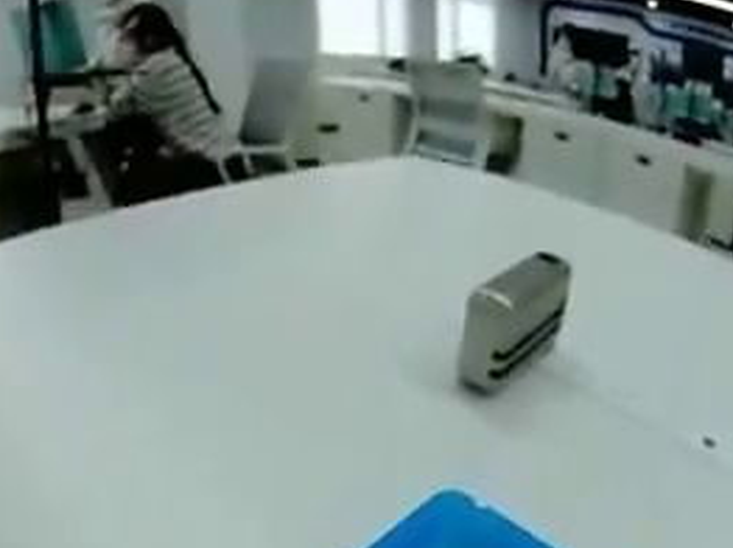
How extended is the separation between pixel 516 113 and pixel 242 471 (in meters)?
2.699

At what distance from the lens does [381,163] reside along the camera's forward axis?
3.416 ft

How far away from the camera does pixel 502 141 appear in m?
2.917

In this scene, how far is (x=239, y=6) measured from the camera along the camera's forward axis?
3.715 m

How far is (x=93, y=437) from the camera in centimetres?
29.0

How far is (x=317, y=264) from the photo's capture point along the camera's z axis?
0.559m

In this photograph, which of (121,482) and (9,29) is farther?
(9,29)

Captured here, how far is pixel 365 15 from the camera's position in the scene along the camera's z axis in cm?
559.8

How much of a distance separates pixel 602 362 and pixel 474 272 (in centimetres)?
17.4

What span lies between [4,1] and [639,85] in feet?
17.029

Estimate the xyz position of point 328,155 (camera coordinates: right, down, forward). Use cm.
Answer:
(-20.4, -73.0, 360.8)

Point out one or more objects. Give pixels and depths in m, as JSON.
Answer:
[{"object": "table", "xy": [90, 426], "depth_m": 0.299}]

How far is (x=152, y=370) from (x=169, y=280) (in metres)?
0.152

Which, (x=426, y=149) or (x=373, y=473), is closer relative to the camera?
(x=373, y=473)

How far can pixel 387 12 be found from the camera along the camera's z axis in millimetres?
5783

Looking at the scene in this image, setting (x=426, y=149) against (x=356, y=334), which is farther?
(x=426, y=149)

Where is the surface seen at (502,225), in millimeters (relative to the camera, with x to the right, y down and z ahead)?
(178, -66, 754)

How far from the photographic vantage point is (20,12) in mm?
1496
